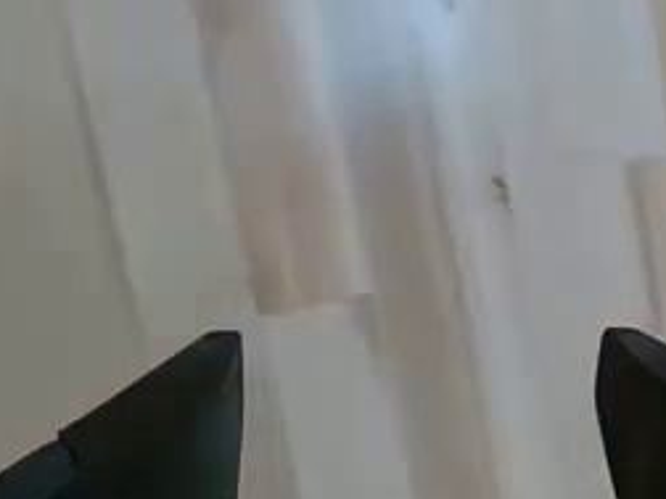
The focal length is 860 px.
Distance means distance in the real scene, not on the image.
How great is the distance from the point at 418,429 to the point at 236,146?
0.132 metres

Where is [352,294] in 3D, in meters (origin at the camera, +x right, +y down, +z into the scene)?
(0.008, 0.017, 0.331)

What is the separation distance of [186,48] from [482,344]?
0.160 m

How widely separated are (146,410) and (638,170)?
0.976ft

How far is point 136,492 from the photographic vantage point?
0.226ft

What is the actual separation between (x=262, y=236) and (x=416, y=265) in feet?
0.197

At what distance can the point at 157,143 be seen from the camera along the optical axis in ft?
1.020

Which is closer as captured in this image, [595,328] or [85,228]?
[85,228]

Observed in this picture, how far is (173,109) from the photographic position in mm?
310

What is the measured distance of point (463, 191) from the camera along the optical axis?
0.332m

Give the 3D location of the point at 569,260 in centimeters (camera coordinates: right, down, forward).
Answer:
(9.4, 0.4, 34.3)

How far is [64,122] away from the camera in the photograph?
12.00 inches

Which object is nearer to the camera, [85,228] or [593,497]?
[85,228]

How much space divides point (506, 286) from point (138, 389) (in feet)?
0.880

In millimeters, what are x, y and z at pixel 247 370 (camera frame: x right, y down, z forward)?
(-33, 46, 329)

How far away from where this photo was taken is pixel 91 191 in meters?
0.310

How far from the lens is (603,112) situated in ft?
1.101

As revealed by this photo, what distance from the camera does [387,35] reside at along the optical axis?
0.318m

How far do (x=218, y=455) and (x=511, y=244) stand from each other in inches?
10.23

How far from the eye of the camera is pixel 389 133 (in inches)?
12.75
